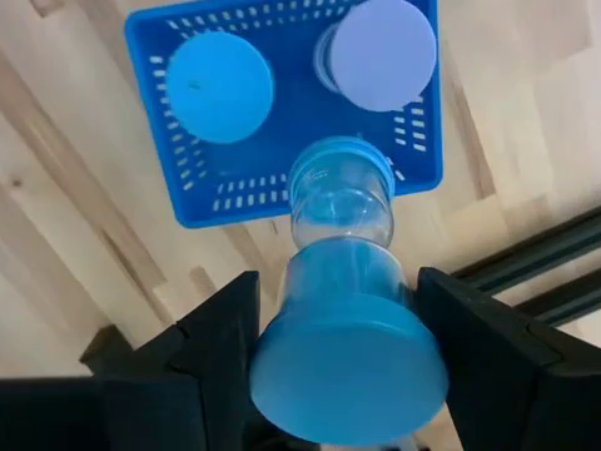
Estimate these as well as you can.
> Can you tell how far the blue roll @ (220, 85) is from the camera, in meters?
0.190
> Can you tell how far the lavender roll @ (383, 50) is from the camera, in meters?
0.185
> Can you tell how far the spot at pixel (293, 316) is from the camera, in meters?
0.082
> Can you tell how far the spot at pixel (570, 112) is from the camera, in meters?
0.278
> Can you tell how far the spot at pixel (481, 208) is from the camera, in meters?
0.301
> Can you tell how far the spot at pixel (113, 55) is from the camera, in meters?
0.252
